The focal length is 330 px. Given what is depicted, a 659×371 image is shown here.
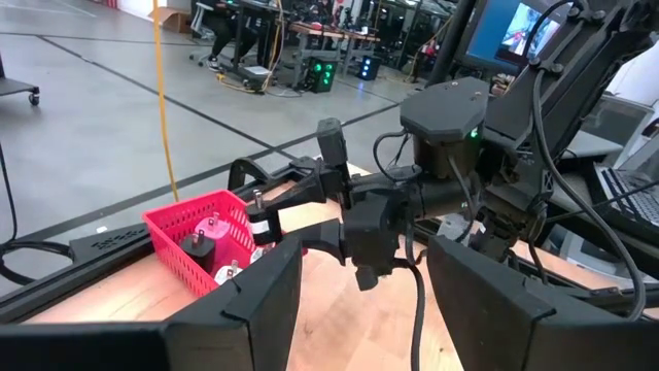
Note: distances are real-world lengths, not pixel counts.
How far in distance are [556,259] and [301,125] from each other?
306.6 centimetres

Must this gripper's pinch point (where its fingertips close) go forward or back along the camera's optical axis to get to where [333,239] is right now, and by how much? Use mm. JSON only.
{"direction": "forward", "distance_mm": 229}

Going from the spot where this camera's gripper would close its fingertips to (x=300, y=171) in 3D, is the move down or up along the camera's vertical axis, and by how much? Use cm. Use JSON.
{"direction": "up", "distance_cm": 5.3}

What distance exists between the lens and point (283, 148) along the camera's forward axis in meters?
2.843

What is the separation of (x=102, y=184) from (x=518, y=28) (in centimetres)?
204.9

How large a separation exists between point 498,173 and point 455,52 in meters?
0.700

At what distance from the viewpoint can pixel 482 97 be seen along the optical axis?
25.9 cm

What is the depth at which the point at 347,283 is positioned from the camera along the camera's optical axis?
431mm

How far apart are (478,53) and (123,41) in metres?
5.265

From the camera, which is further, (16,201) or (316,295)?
(16,201)

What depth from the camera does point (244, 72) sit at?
4.179 m

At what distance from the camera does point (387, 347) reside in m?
0.360

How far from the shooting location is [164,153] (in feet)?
7.541

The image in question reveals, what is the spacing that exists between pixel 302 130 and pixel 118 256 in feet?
10.075

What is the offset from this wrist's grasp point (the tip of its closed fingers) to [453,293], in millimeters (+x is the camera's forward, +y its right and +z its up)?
(-22, 22, -8)

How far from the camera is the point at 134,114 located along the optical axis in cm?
270.8

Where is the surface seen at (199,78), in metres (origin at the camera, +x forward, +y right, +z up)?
(4.022, -1.611, 1.342)

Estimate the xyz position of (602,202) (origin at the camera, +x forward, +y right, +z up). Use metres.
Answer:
(0.688, 0.564, -0.027)

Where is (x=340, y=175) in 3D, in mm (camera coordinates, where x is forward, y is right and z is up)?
(311, 7, 13)

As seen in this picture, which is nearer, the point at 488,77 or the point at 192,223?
the point at 192,223

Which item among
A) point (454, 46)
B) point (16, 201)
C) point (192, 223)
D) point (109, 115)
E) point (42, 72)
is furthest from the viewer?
point (42, 72)

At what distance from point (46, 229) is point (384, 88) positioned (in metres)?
4.928

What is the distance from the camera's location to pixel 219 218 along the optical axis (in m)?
0.438

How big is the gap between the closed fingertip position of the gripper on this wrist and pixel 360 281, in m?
0.251

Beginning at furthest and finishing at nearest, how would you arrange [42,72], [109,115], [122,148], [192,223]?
[42,72], [109,115], [122,148], [192,223]

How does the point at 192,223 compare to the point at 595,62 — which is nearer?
the point at 595,62

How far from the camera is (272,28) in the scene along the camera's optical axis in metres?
4.296
